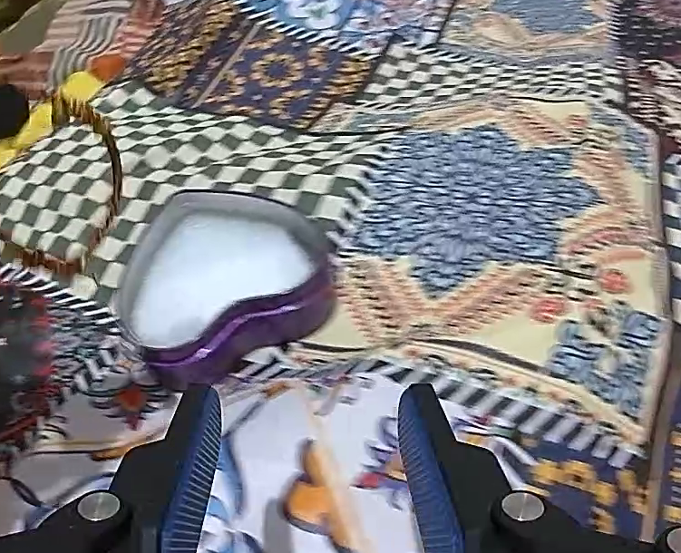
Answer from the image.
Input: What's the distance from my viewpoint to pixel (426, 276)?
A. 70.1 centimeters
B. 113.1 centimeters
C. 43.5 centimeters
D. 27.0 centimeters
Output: D
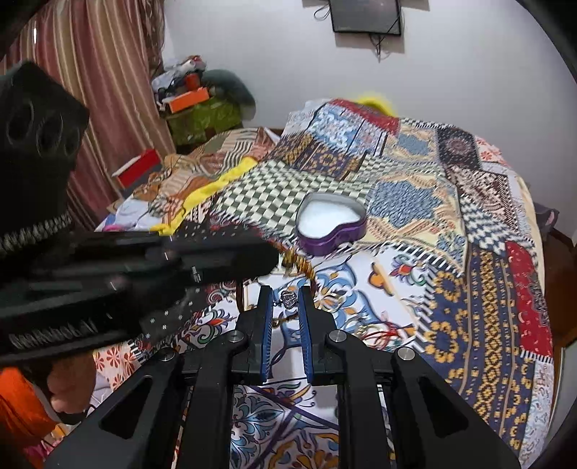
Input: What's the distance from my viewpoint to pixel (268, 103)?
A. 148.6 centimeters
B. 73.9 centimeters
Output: A
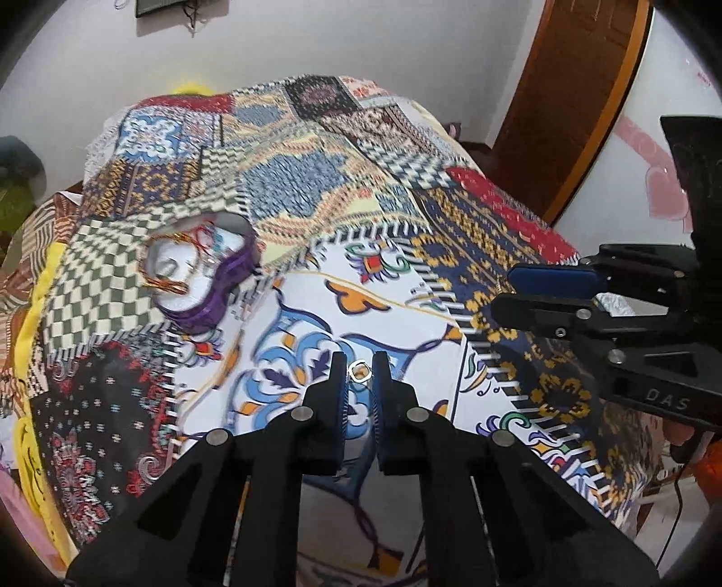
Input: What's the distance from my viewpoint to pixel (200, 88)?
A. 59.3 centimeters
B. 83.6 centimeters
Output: B
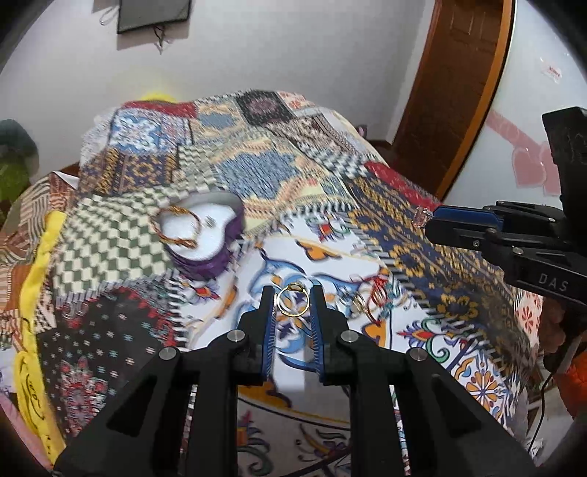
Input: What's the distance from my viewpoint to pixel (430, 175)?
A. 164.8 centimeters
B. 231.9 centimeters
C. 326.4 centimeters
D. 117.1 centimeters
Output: A
